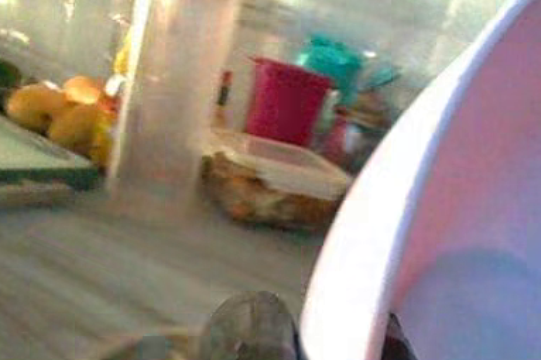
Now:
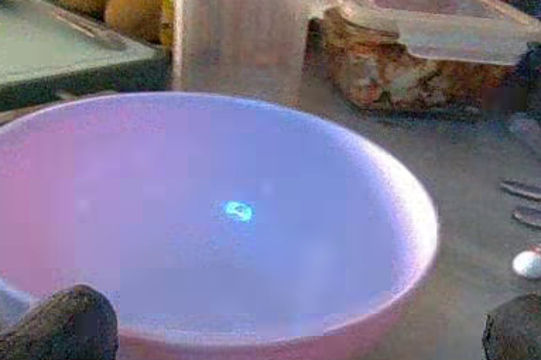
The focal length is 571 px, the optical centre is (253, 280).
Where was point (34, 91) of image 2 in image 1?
[5, 176]
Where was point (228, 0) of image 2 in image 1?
[152, 137]
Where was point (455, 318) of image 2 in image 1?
hidden
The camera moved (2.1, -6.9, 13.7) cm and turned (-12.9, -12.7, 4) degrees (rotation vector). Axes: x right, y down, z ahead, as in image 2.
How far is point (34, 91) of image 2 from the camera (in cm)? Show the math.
Match in image 1: (5, 176)
Lens distortion: small
Without the rotation = (5, 176) rotated by (12.9, 12.7, -4) degrees = (123, 61)
Parallax in x = 123 - 34 = 89 px
Pixels from centre = 123 - 253 = -130 px
Depth = (focal length × move right - pixels from centre × move ahead) / parallax = (571 × 2.1 - (-130) × 13.7) / 89 = (1199.1 - (-1781)) / 89 = 2980.1 / 89 = 33.5 cm
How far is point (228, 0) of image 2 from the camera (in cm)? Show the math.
Match in image 1: (152, 137)
Lens distortion: small
Without the rotation = (152, 137) rotated by (12.9, 12.7, -4) degrees = (262, -3)
Parallax in x = 262 - 228 = 34 px
Pixels from centre = 262 - 253 = 9 px
Depth = (focal length × move right - pixels from centre × move ahead) / parallax = (571 × 2.1 - 9 × 13.7) / 34 = (1199.1 - 123.3) / 34 = 1075.8 / 34 = 31.6 cm
